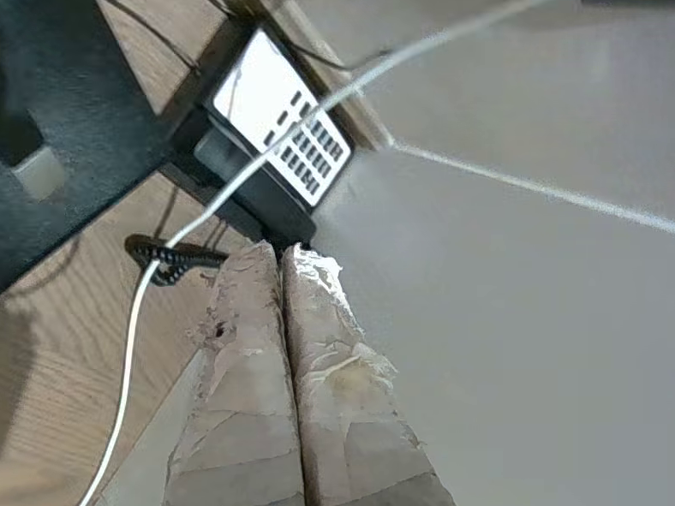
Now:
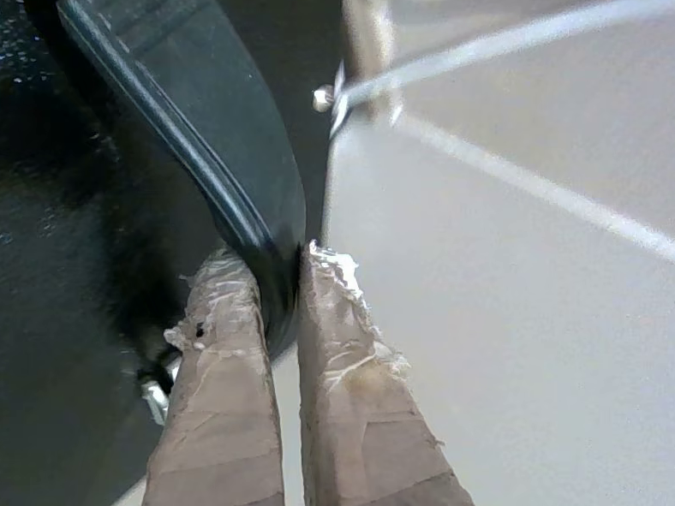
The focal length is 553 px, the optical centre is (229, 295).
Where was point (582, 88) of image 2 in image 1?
[509, 92]
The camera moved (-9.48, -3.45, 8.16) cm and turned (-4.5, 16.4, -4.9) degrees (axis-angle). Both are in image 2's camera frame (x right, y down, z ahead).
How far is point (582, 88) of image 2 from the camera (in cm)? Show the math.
In image 1: (509, 92)
Lens distortion: small
Corrected for the turn = (509, 92) rotated by (4.5, -16.4, 4.9) degrees = (353, 81)
Shift in x = 353 - 582 = -229 px
Pixels from centre = 353 - 229 = 124 px
Depth = (focal length · move right - pixels from centre · move ahead) / shift = (553 · (-9.48) - 124 · 8.16) / (-229) = (-5242.44 - 1011.84) / (-229) = -6254.28 / (-229) = 27.3 cm
